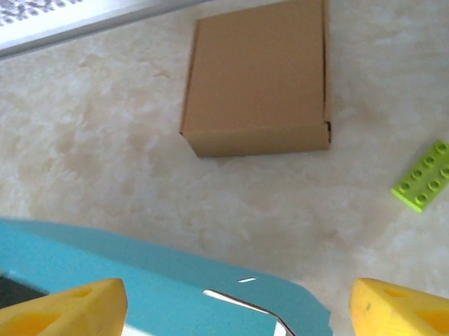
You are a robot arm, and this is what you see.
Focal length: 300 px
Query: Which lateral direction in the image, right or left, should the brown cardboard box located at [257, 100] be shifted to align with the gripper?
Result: Left
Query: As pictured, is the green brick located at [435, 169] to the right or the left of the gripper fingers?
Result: Right
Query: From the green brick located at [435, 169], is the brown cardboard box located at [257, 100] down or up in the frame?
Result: Up
